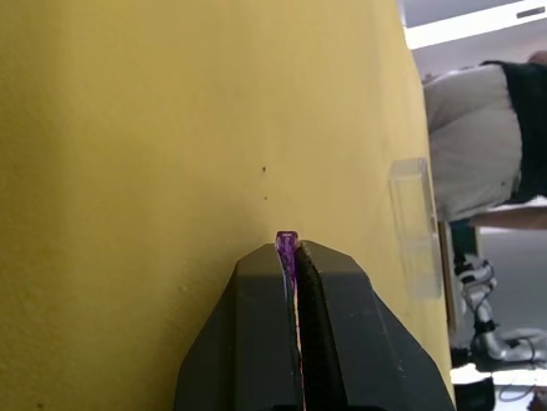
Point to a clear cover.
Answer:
(416,227)

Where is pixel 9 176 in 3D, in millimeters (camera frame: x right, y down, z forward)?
(-35, -4, 62)

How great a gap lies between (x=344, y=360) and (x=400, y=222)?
0.281 m

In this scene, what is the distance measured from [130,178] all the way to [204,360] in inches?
1.38

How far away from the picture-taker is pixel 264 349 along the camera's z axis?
0.209 ft

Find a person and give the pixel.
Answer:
(538, 145)

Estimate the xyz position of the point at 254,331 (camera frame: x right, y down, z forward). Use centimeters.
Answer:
(-0.3, 1.7, 6.6)

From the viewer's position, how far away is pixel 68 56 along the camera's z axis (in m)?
0.075

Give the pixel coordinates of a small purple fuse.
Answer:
(285, 242)

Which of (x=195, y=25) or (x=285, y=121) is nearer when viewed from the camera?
(x=195, y=25)

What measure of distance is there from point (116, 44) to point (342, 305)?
2.33 inches

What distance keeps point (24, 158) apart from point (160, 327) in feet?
0.120

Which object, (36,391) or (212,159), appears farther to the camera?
(212,159)

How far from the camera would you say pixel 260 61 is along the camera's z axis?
145 mm

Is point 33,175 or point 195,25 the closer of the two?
point 33,175

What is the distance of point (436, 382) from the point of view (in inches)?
2.53

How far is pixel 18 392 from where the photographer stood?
0.192ft

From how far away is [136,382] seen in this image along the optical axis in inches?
3.00

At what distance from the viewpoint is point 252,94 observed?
13.7 cm

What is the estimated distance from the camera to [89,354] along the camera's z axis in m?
0.069
